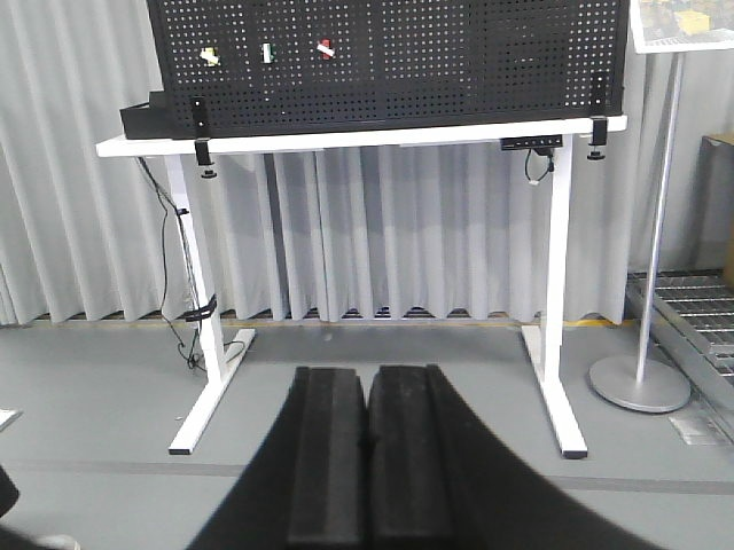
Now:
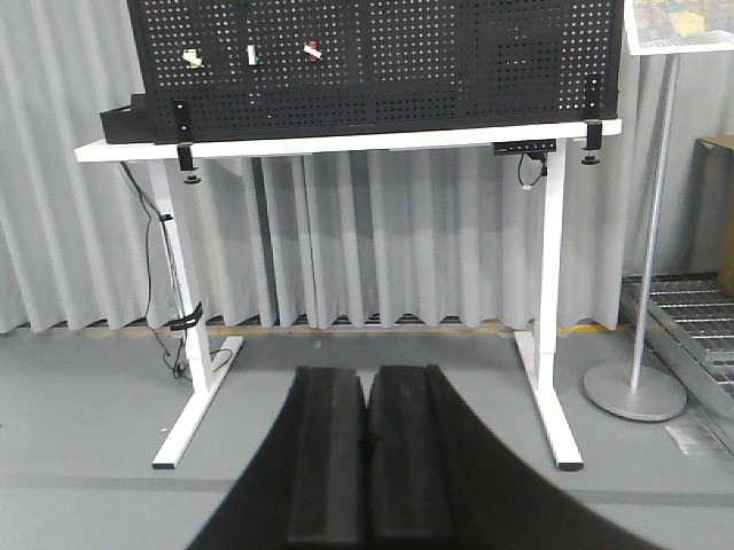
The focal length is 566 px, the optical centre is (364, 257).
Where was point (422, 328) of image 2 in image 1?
[431, 321]
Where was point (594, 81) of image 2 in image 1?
[600, 79]
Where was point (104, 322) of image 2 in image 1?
[121, 314]
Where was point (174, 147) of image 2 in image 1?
[192, 142]
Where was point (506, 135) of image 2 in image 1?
[513, 131]
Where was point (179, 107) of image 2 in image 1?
[196, 103]
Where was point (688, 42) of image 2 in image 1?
[693, 41]
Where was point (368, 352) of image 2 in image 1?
[378, 345]
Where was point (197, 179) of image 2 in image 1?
[214, 173]
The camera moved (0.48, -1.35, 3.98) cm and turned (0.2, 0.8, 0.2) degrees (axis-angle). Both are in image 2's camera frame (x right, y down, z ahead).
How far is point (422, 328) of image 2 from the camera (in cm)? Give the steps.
Match in image 1: (431, 321)
Lens distortion: small
Without the rotation = (431, 321) rotated by (-0.2, -0.8, -0.2) degrees = (423, 323)
Shift in y = 323 − 328 = -5 px, too small to triangulate
Estimated depth ≈ 211.8 cm
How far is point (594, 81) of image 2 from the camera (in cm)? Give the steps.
Match in image 1: (600, 79)
Lens distortion: small
Without the rotation = (600, 79) rotated by (-0.2, -0.8, -0.2) degrees = (590, 81)
Shift in x = 590 − 594 = -4 px, too small to triangulate
Estimated depth ≈ 116.0 cm
